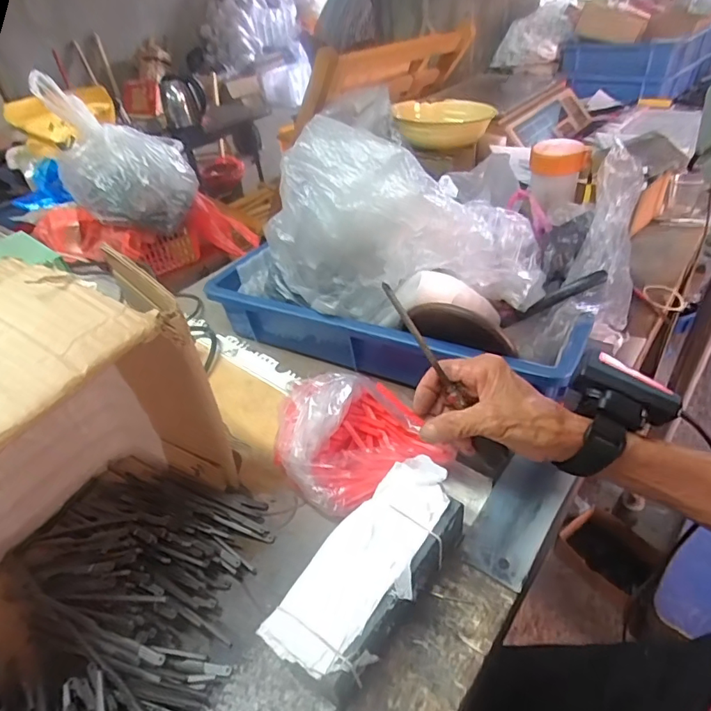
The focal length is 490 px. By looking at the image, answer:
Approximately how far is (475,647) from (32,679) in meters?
0.289

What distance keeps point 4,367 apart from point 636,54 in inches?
57.70

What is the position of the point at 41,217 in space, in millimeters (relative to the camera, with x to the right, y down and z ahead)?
(-553, -242, 864)

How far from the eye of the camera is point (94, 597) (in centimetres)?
34.7

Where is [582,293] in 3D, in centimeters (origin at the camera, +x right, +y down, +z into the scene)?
(22.8, -6.2, 49.2)

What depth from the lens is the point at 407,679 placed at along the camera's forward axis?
12.60 inches

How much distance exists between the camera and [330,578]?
1.085 feet

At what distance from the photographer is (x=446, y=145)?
882 mm

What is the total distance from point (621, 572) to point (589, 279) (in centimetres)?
80.4

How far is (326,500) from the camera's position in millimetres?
402

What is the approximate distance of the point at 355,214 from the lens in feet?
1.410

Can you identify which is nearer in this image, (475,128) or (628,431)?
(628,431)

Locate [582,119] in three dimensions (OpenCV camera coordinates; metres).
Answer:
(0.527, -0.550, 1.143)

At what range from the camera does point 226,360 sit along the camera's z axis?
0.593 meters

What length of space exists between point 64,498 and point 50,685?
0.525ft

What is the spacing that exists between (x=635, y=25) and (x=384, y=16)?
63.0 centimetres

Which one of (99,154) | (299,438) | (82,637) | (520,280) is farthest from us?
(99,154)

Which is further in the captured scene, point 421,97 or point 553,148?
point 421,97

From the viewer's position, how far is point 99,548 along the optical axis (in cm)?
37.6

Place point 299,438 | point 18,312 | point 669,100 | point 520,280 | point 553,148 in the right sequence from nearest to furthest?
1. point 18,312
2. point 299,438
3. point 520,280
4. point 553,148
5. point 669,100

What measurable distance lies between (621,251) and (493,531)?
30.3 centimetres

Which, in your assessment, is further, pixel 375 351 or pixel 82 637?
pixel 375 351

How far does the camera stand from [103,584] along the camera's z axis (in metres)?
0.353
